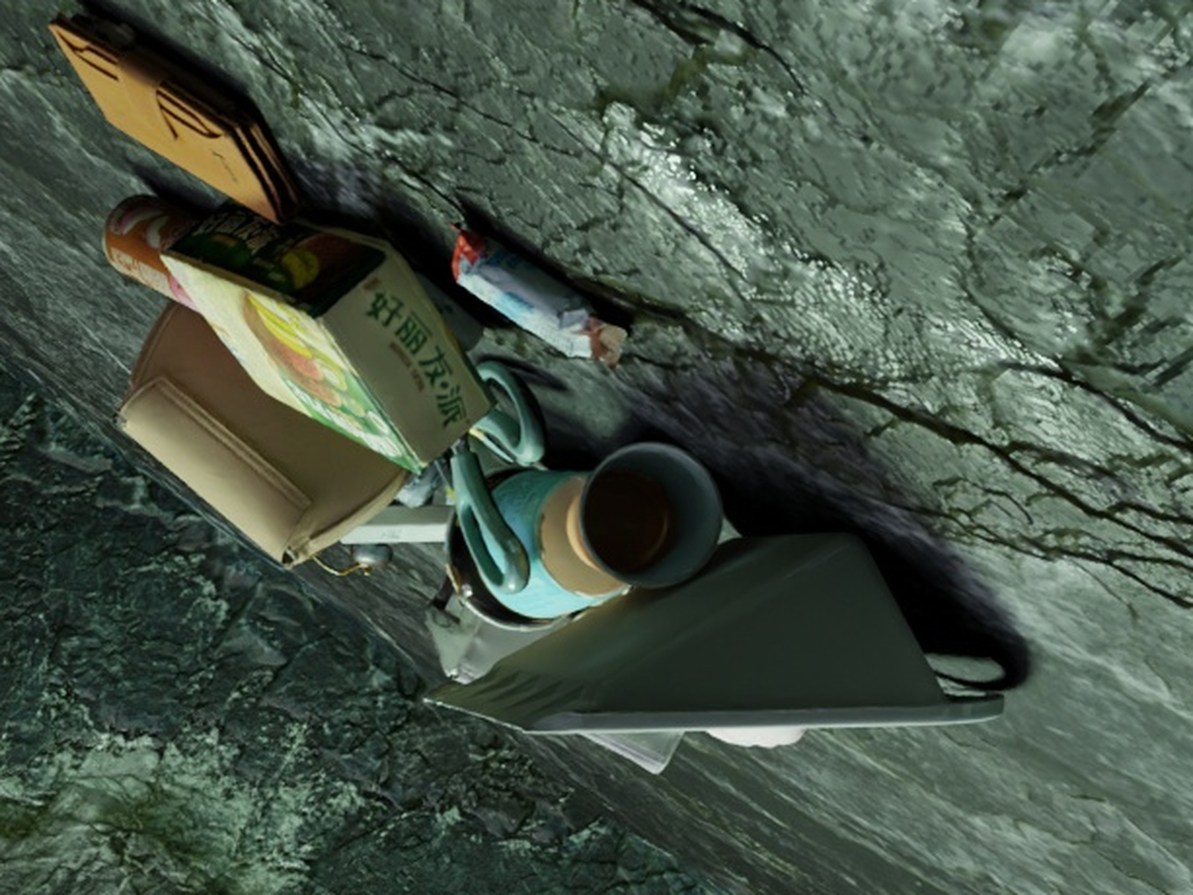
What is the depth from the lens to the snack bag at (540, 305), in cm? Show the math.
Edge pixels: (452, 249), (623, 353)
True size across the line of sight ≈ 9.5 cm
Apparent size = √((623 − 452)² + (353 − 249)²) = 200 px
Focal length ≈ 1790 px
Depth = focal length × true size / apparent size = 1790 × 9.5 / 200 = 85.0 cm
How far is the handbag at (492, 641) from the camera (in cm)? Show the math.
Edge pixels: (422, 616), (680, 739)
True size across the line of sight ≈ 22.7 cm
Apparent size = √((680 − 422)² + (739 − 616)²) = 286 px
Depth = focal length × true size / apparent size = 1790 × 22.7 / 286 = 142.1 cm
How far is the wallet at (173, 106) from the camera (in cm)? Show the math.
Edge pixels: (49, 29), (296, 194)
True size across the line of sight ≈ 16.2 cm
Apparent size = √((296 − 49)² + (194 − 29)²) = 297 px
Depth = focal length × true size / apparent size = 1790 × 16.2 / 297 = 97.6 cm
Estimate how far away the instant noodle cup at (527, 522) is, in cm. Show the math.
Edge pixels: (462, 589), (625, 589)
True size across the line of sight ≈ 10.4 cm
Apparent size = 625 − 462 = 163 px
Depth = focal length × true size / apparent size = 1790 × 10.4 / 163 = 114.2 cm
